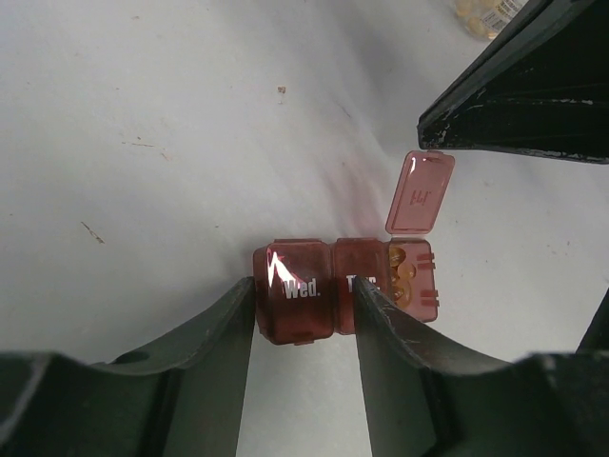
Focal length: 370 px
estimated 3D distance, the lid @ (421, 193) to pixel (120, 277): 5.0 inches
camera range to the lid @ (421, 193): 6.5 inches
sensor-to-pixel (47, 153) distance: 5.1 inches
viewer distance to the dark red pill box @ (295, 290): 5.5 inches
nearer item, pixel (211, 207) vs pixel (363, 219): pixel (211, 207)
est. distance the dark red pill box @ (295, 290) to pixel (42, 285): 3.4 inches
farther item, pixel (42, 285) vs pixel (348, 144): pixel (348, 144)
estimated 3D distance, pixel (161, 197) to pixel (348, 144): 3.8 inches
